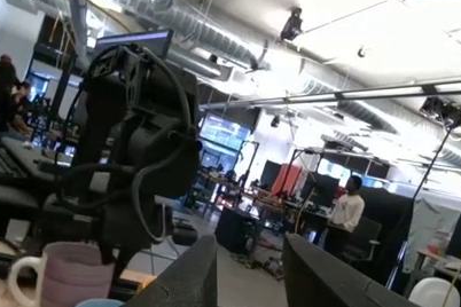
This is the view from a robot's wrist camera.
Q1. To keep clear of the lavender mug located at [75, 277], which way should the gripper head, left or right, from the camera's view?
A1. right

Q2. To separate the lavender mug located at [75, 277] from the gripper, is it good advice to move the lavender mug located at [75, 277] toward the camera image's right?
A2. no

